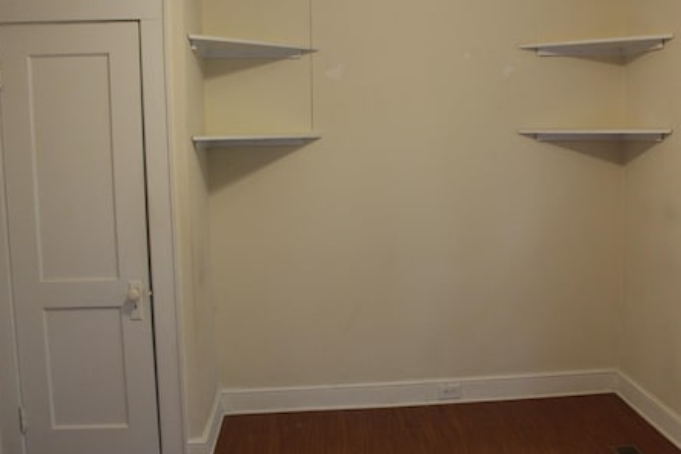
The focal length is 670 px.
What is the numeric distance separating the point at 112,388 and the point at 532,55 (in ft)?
8.82

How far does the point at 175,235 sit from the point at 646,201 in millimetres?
2356

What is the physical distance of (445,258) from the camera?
3.70 m

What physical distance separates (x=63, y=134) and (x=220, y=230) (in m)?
0.94

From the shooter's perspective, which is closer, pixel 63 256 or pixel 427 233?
pixel 63 256

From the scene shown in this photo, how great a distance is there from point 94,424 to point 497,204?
90.0 inches

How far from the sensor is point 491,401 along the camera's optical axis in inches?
148

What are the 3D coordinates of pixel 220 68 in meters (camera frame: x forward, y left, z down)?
(3.52, 0.61, -0.82)

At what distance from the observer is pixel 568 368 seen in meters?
3.78

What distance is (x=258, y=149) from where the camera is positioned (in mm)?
3582

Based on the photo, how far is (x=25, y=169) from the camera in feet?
9.86

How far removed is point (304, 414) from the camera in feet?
12.1

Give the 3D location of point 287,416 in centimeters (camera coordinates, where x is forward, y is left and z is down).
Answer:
(368, 28, 103)

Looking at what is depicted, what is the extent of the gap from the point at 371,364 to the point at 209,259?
3.46ft

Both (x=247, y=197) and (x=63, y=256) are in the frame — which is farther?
(x=247, y=197)

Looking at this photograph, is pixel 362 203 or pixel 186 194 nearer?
pixel 186 194

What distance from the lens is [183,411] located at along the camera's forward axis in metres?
3.11

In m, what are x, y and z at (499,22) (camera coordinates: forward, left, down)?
(3.56, -0.85, -1.10)

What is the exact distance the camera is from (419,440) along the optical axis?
3.31m

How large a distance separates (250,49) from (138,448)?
1.98 m

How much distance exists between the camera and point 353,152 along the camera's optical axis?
3.60 metres
